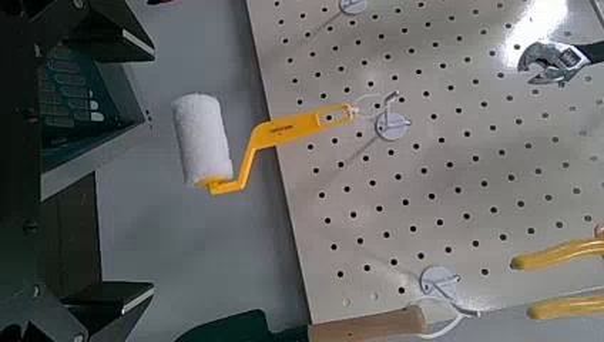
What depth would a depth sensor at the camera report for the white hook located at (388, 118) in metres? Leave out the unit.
0.353
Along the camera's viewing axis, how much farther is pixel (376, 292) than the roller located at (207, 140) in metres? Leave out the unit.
0.056
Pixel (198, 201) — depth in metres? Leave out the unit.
0.396
